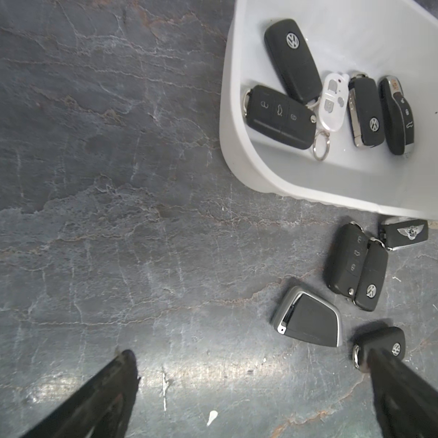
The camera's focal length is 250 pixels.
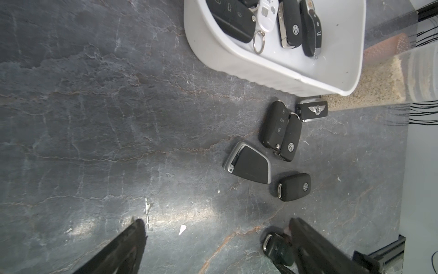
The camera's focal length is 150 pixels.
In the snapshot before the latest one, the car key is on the right.
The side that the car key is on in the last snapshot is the right.
